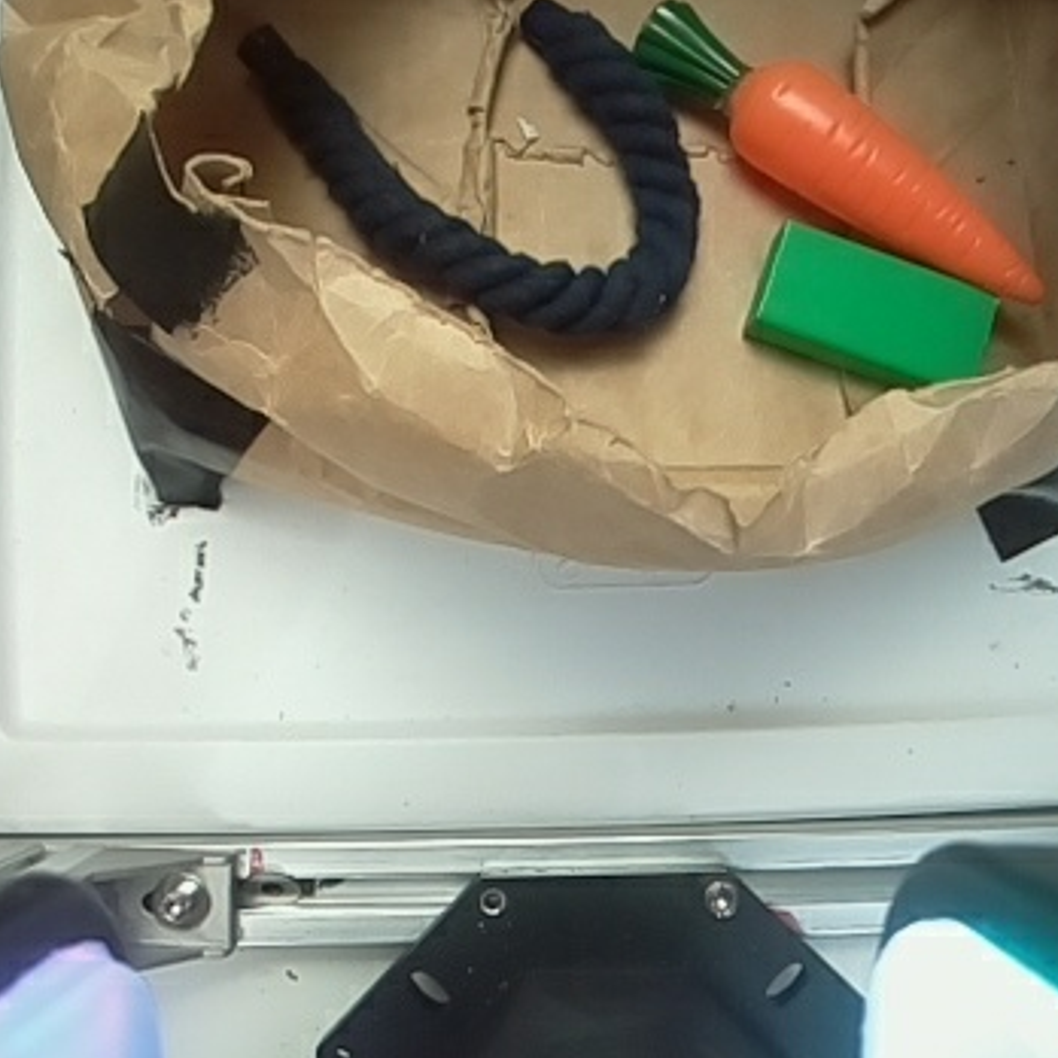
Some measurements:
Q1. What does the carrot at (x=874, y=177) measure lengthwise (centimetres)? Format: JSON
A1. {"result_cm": 12.1}

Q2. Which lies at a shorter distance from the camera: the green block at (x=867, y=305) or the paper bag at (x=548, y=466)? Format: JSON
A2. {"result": "paper bag"}

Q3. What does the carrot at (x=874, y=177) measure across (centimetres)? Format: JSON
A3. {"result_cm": 2.8}

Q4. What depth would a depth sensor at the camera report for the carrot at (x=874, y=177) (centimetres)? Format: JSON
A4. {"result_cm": 25.6}

